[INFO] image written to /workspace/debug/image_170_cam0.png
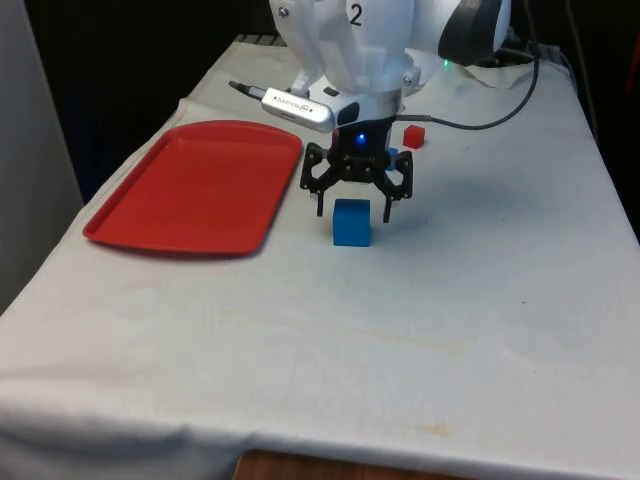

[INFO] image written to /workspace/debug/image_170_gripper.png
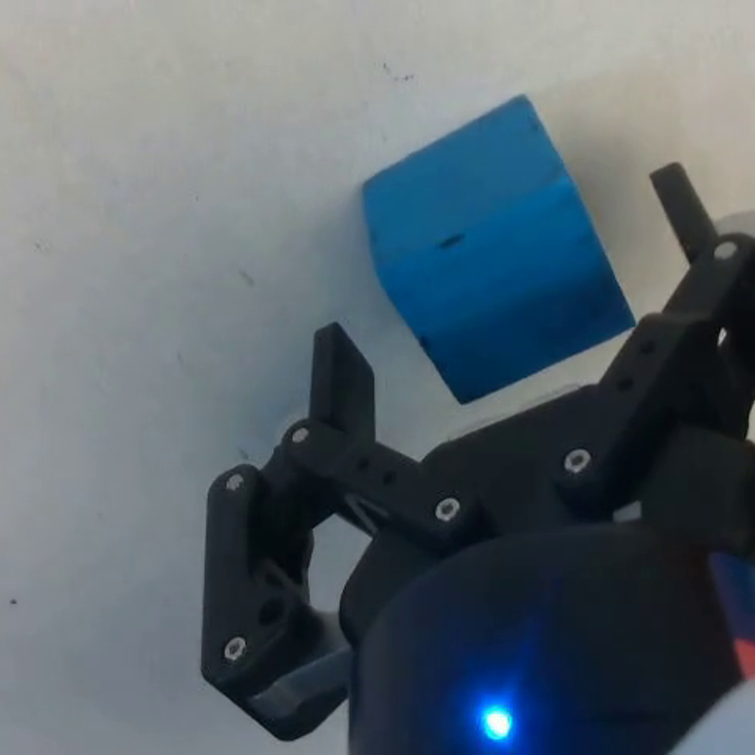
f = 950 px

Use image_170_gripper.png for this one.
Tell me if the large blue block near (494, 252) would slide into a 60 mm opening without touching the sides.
yep
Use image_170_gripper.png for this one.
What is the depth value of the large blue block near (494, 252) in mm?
221 mm
